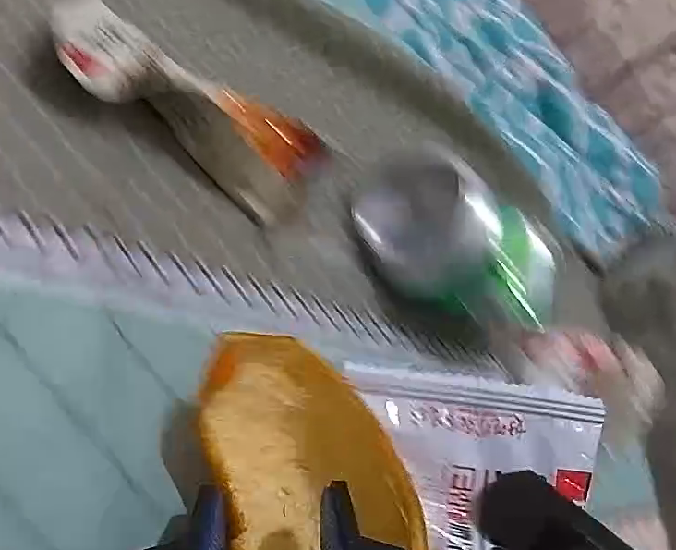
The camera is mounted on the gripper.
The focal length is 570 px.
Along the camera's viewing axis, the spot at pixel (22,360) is 11.5 centimeters out.
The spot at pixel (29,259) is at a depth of 13.0 centimeters.
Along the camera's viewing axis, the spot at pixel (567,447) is 16.3 centimeters out.
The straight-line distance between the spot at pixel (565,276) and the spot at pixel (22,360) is 46.9 centimeters.
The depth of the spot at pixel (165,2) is 25.0 centimeters.
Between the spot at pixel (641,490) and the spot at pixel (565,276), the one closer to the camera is the spot at pixel (641,490).
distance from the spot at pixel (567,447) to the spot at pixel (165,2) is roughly 25.9 centimeters
